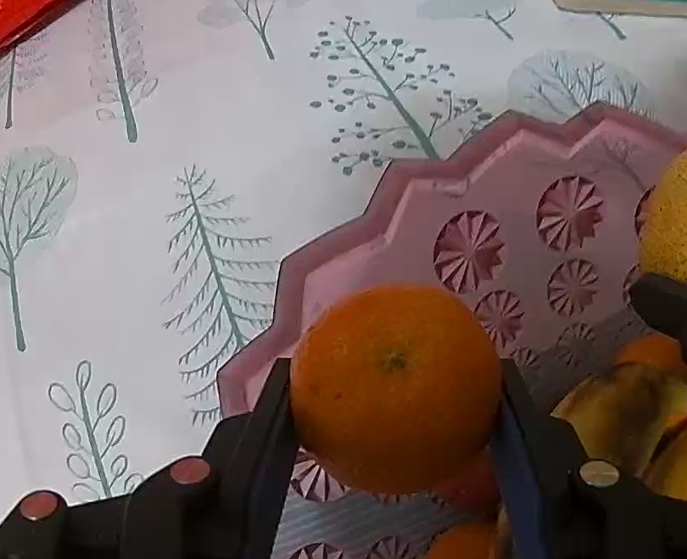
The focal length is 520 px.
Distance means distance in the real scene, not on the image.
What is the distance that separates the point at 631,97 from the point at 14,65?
414 millimetres

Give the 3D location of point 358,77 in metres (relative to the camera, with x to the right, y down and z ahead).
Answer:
(0.007, -0.108, 0.266)

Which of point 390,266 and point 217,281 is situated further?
point 217,281

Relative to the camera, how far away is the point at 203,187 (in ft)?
0.81

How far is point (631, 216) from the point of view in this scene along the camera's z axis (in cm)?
18.0

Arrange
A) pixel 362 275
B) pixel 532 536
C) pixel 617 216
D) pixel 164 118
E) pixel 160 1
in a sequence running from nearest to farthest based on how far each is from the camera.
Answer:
pixel 532 536, pixel 362 275, pixel 617 216, pixel 164 118, pixel 160 1

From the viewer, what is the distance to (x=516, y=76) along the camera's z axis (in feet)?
0.85

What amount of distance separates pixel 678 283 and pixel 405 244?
0.08 metres

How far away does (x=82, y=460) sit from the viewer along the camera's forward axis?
20.0 centimetres

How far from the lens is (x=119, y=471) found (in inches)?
7.78

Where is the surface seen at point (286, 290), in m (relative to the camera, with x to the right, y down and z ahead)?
(-0.016, 0.003, 0.148)

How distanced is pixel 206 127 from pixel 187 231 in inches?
2.44

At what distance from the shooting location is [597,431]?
126 millimetres

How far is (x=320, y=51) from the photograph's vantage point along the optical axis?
10.90 inches

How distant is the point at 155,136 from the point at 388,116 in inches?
4.93

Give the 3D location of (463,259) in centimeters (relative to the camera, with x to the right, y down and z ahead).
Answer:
(4.1, -0.7, 17.7)

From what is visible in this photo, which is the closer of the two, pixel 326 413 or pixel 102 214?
pixel 326 413

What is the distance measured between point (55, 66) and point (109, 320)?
0.650 ft

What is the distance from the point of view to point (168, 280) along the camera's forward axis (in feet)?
0.75

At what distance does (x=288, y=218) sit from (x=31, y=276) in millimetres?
140

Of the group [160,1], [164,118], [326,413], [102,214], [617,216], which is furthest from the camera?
[160,1]

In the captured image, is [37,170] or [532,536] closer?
[532,536]

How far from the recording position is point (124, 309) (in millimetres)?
225
